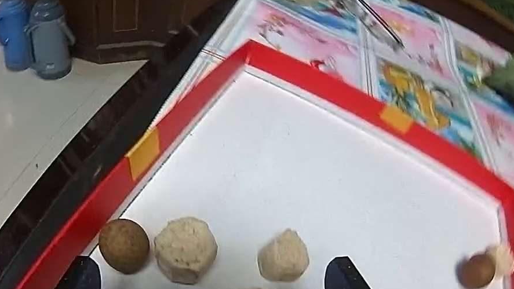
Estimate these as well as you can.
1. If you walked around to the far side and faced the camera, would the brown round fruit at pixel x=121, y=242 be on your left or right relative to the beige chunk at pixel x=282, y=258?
Right
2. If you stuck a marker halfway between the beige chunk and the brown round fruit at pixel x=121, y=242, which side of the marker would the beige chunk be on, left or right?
Right
